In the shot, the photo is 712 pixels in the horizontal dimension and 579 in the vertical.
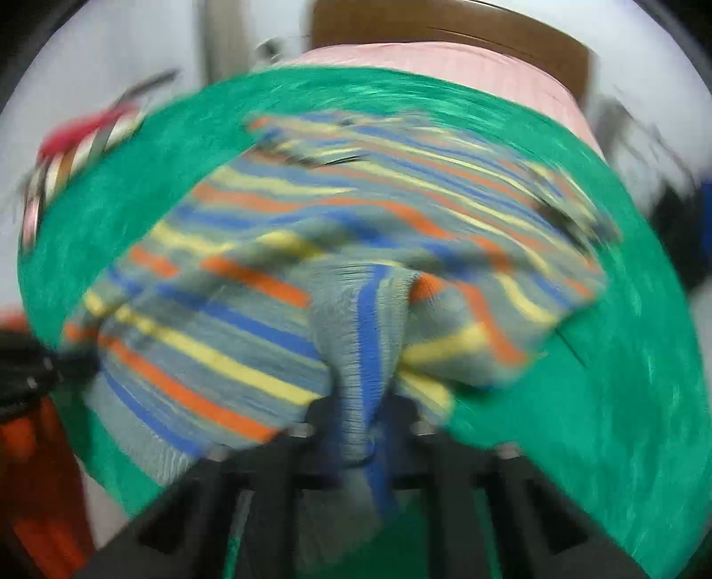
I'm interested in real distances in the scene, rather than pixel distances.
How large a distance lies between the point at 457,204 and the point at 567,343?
136 mm

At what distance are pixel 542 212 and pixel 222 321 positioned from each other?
0.929 ft

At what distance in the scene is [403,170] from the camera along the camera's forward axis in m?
0.228

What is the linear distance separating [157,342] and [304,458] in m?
0.116

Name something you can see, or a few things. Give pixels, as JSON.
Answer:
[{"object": "brown headboard", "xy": [445, 22]}]

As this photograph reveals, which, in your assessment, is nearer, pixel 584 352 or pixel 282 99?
pixel 584 352

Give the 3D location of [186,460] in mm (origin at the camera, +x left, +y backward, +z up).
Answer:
(81, -93, -72)

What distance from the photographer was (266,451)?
69 mm

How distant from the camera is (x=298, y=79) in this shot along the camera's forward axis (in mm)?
537

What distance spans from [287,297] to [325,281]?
22 millimetres

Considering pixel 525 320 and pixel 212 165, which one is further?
pixel 212 165

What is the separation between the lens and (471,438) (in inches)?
4.17

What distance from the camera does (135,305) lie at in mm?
130

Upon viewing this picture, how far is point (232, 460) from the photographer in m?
0.065

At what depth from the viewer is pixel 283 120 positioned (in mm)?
250

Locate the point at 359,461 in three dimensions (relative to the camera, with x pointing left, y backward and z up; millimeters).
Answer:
(0, -96, -61)

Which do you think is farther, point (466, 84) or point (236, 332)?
point (466, 84)

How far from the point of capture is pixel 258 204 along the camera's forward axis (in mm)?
191
